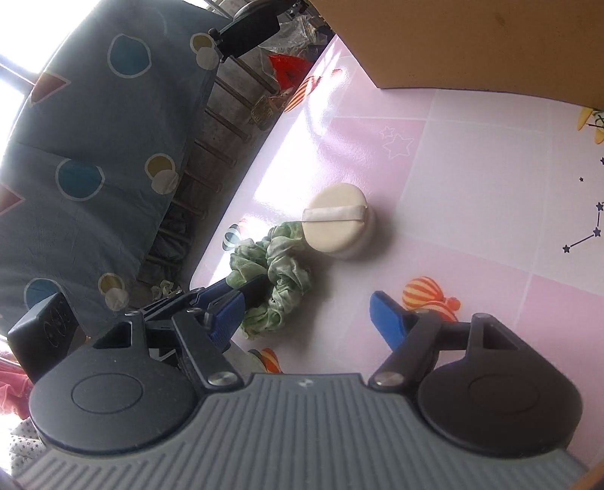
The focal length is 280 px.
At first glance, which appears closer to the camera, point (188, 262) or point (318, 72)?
point (318, 72)

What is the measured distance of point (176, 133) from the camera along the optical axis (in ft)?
3.929

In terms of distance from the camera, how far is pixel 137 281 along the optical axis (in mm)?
1327

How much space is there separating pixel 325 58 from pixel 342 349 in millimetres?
386

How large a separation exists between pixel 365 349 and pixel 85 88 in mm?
1362

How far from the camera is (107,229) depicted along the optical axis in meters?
1.092

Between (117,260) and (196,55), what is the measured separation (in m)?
1.069

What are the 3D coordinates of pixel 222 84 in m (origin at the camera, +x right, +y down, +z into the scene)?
(-0.439, -0.820, 1.295)

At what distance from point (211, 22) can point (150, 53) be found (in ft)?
1.150

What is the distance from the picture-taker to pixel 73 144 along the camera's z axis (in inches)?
33.93

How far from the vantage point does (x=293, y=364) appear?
24.5 centimetres

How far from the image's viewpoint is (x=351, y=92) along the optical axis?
0.300 m

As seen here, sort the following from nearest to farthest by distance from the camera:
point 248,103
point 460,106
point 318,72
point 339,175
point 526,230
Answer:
point 526,230 → point 460,106 → point 339,175 → point 318,72 → point 248,103

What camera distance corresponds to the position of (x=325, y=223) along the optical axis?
0.223 meters

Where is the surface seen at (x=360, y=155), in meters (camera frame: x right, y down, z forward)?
(0.054, -0.083, 0.267)

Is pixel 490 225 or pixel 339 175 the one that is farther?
pixel 339 175

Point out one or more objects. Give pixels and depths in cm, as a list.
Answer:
- blue patterned cloth (94, 151): 94.2 cm

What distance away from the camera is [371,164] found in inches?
10.05
